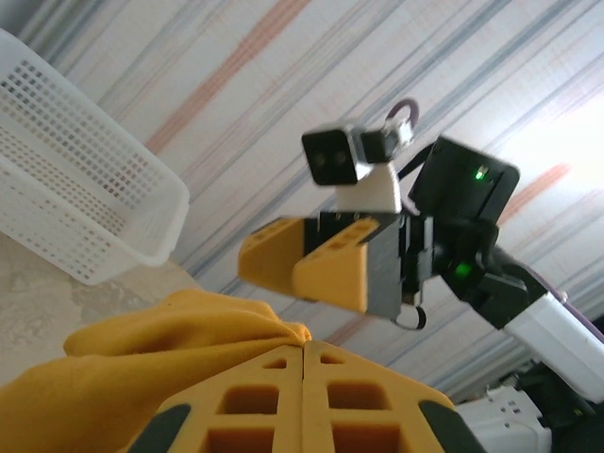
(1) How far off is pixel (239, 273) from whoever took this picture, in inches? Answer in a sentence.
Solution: From where the picture was taken, pixel (239, 273) is about 8.0 inches away.
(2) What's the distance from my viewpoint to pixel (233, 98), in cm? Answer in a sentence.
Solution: Seen from the camera, pixel (233, 98) lies at a depth of 65.1 centimeters.
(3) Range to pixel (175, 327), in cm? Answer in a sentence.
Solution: Pixel (175, 327) appears at a camera distance of 10.9 centimeters.
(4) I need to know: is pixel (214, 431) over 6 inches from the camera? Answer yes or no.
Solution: no
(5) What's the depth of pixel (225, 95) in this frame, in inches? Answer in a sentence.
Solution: Pixel (225, 95) lies at roughly 25.6 inches from the camera.
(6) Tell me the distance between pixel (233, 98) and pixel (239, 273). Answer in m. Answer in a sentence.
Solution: The distance of pixel (233, 98) from pixel (239, 273) is about 0.519 meters.
